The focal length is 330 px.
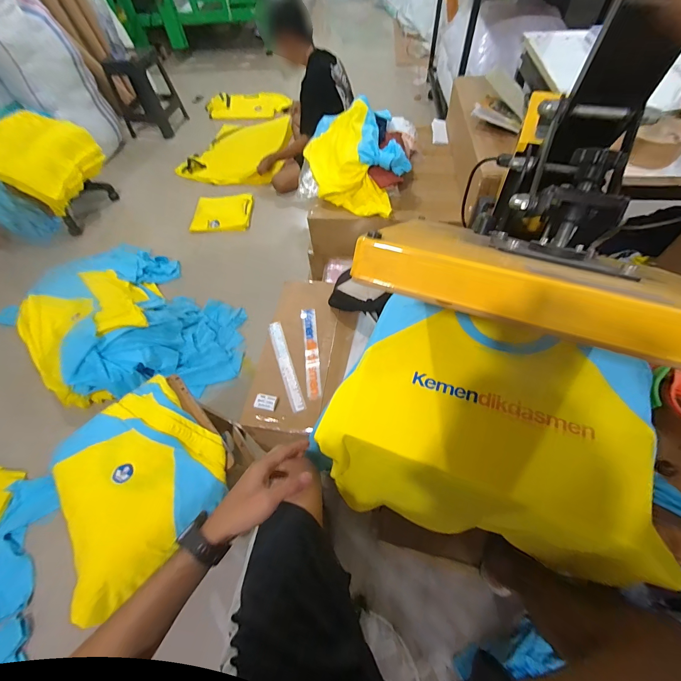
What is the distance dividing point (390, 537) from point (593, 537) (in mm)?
607

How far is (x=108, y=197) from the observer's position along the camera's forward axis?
226.2 centimetres

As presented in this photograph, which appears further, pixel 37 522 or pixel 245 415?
pixel 37 522

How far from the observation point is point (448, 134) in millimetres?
1192

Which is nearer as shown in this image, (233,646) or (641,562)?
(641,562)

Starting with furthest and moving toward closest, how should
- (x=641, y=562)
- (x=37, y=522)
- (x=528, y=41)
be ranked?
1. (x=37, y=522)
2. (x=528, y=41)
3. (x=641, y=562)

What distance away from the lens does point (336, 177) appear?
1.00 meters

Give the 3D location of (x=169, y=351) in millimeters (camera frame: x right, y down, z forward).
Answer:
(-708, 46, 1373)

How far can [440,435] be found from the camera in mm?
454

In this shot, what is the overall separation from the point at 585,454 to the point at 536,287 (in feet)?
1.07

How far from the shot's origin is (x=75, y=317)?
1328 millimetres

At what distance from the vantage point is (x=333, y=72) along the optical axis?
6.065 feet

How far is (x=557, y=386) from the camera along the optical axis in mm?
487

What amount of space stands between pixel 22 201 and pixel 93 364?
1637 millimetres

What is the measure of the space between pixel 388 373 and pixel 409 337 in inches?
2.90

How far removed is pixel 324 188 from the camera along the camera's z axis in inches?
40.23

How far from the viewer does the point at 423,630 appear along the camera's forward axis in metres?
0.95

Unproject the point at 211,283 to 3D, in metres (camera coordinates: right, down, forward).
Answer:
(-0.673, -0.297, 1.738)

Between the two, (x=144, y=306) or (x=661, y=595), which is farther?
(x=144, y=306)

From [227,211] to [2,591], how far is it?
1914mm

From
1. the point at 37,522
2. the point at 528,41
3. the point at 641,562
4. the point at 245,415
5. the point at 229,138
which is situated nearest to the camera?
the point at 641,562

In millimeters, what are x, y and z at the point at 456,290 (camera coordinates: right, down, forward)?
(91, -39, 258)

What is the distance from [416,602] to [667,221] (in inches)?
52.71
